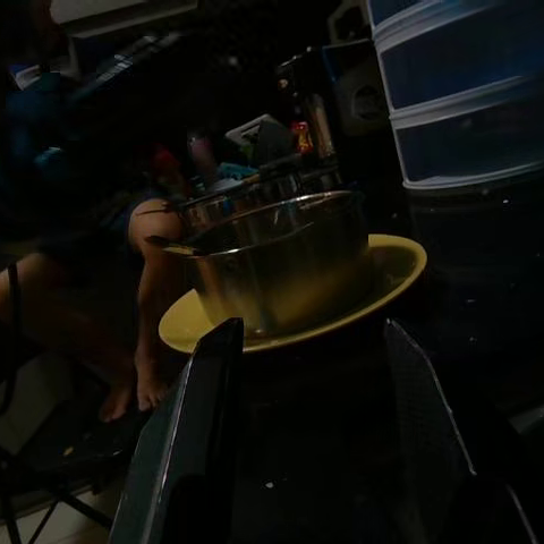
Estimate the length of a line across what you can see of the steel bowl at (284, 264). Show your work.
Real size: about 12.3 cm
Edges: (198, 292), (368, 239)
Size in pixels = sqrt((368 - 198)^2 + (292 - 239)^2) = 178 px
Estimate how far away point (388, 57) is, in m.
0.60
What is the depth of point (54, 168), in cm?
20.9
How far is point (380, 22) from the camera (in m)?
0.59
